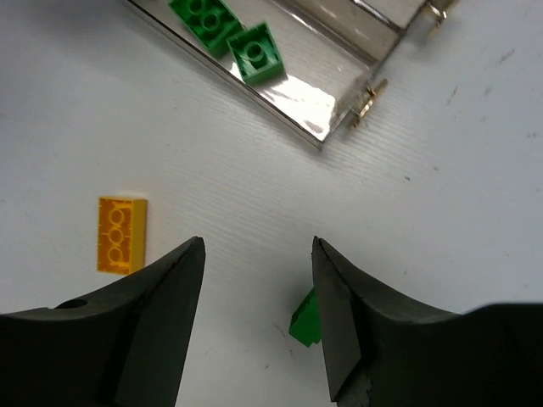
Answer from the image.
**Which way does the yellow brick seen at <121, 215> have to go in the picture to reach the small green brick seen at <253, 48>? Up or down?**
Up

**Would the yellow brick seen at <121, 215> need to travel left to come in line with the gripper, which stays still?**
No

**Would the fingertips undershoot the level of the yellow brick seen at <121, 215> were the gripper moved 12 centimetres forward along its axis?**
No

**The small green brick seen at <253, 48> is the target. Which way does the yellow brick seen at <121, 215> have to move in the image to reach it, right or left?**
Right

